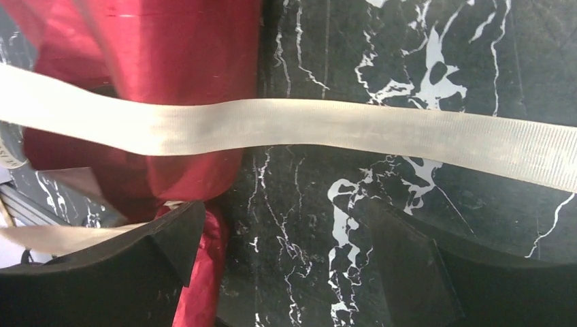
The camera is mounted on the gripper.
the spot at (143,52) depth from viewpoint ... 0.113 m
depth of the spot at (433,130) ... 0.143 m
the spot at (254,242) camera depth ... 0.244 m
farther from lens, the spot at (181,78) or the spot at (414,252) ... The spot at (181,78)
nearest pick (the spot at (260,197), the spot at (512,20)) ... The spot at (512,20)
